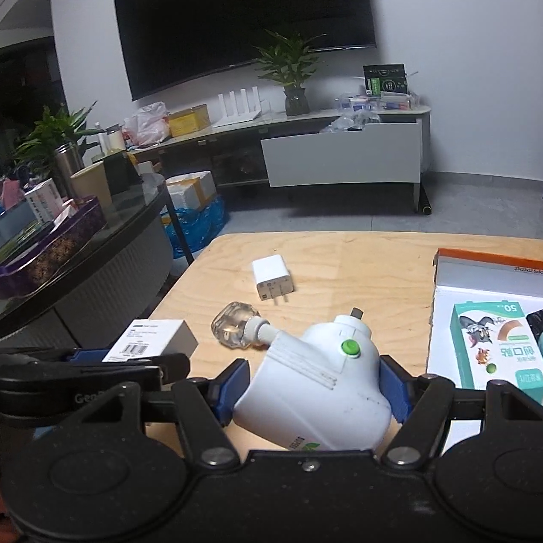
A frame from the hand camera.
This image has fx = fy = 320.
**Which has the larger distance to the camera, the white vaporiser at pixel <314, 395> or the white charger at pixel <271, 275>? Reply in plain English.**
Between the white charger at pixel <271, 275> and the white vaporiser at pixel <314, 395>, the one that lies farther from the camera is the white charger.

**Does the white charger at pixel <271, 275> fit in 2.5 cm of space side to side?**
No.

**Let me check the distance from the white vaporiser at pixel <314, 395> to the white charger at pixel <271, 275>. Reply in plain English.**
distance from the white vaporiser at pixel <314, 395> to the white charger at pixel <271, 275> is roughly 26.1 cm

